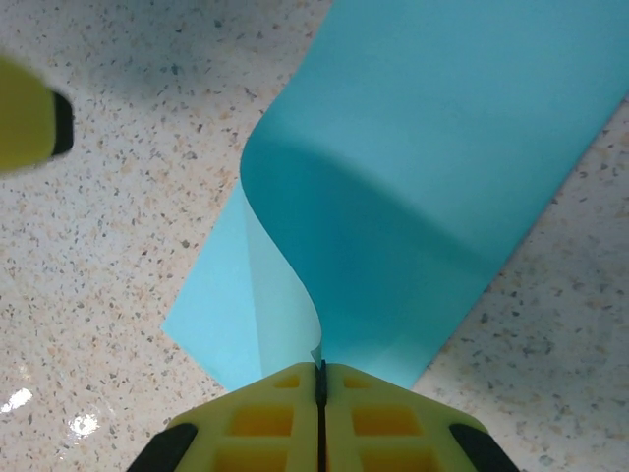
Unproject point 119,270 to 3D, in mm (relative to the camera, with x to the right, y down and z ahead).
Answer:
(-90, 14, 176)

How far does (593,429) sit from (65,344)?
220 millimetres

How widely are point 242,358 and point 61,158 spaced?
0.448 ft

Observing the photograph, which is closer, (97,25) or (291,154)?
(291,154)

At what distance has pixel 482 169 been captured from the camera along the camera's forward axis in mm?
119

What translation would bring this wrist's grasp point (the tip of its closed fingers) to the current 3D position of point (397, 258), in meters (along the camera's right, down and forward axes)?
(0.026, -0.029, 0.036)

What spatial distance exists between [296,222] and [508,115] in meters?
0.078

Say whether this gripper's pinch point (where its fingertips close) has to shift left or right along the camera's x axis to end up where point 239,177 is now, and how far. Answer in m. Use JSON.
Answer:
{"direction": "left", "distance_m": 0.032}

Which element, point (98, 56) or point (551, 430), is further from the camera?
point (98, 56)

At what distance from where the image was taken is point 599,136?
0.108 metres

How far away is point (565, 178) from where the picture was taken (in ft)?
0.363

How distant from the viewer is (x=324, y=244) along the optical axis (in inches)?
5.44

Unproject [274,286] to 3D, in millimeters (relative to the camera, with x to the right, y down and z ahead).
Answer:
(-16, 18, 145)

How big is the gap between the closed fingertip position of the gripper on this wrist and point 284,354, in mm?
51

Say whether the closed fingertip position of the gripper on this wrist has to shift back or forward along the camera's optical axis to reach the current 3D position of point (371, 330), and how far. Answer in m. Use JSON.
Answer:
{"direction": "forward", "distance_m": 0.039}

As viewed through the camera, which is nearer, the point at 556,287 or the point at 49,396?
the point at 556,287

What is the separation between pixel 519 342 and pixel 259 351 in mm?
90

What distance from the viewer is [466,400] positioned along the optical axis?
121 millimetres

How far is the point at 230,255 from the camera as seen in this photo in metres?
0.153

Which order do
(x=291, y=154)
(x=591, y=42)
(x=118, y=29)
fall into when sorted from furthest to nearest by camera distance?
(x=118, y=29), (x=291, y=154), (x=591, y=42)

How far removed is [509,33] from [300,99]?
0.070 meters

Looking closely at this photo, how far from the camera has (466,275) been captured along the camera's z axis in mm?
121

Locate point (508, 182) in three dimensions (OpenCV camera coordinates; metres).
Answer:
(0.059, -0.017, 0.116)

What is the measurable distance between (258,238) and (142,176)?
66mm

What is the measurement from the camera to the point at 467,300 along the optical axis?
12.1 centimetres

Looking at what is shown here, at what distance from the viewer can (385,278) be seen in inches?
5.13

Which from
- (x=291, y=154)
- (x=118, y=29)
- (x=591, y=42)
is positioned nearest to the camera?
(x=591, y=42)
